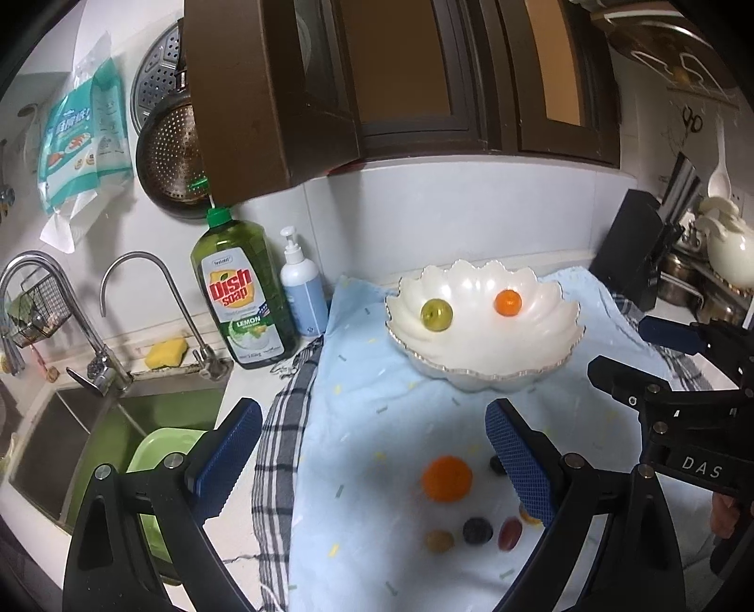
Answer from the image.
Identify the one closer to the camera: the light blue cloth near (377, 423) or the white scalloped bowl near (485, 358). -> The light blue cloth
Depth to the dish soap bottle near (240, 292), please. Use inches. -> Approximately 14.0 in
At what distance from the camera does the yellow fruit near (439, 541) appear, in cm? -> Approximately 19.3 cm
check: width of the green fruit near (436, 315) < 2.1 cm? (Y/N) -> N
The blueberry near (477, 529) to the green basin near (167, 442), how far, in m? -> Approximately 0.602 m
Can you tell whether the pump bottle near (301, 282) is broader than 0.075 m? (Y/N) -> N
